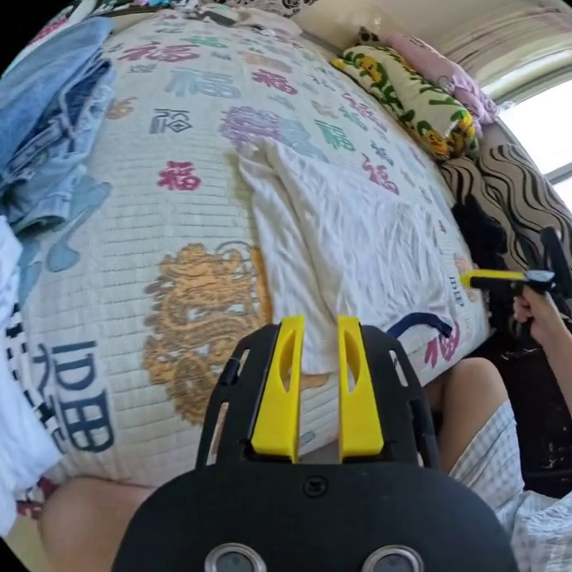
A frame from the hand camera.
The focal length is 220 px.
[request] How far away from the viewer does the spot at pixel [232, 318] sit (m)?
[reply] 0.187 m from the camera.
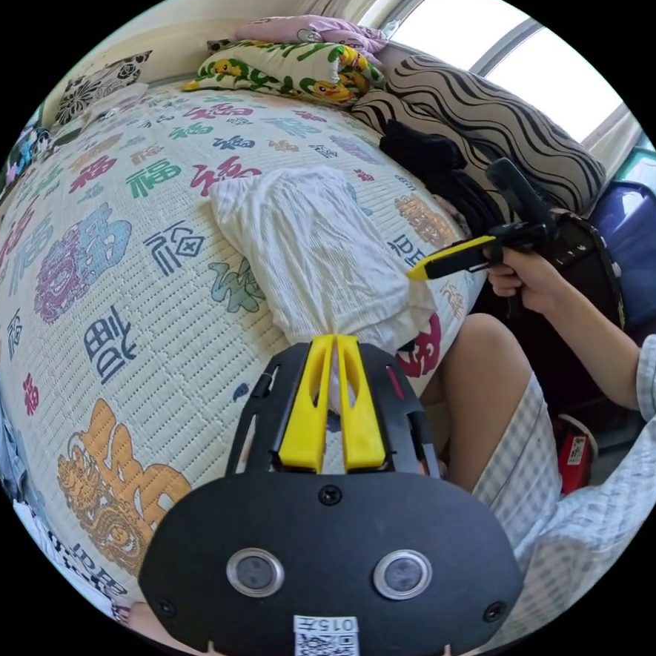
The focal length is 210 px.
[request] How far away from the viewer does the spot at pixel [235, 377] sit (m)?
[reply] 0.166 m from the camera.
